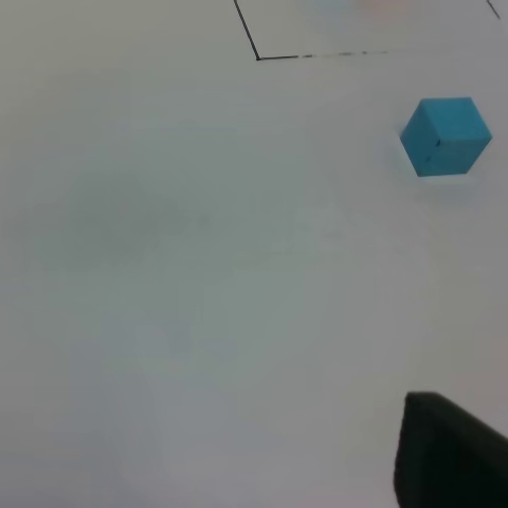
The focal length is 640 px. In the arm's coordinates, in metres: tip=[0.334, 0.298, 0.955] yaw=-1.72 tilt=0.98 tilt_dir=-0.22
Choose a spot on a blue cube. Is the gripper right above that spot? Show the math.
Blue cube: at (447, 137)
Spot straight below the gripper: below the picture
Gap right in the picture ~ 0.186 m
Gap up in the picture ~ 0.236 m
Picture right, in the arm's axes = (cos(yaw), sin(yaw)) = (cos(-1.72), sin(-1.72)) = (-0.149, -0.989)
Picture up, in the arm's axes = (-sin(yaw), cos(yaw)) = (0.989, -0.149)
Move = gap right * picture right + gap up * picture up = 0.186 * (-0.149, -0.989) + 0.236 * (0.989, -0.149) = (0.206, -0.219) m
Goal = tip + move = (0.334, 0.298) + (0.206, -0.219) = (0.540, 0.079) m
Length of the move = sqrt(0.206**2 + (-0.219)**2) = 0.301 m
Lined up (within 0.02 m)? 0.301 >= 0.02, so no
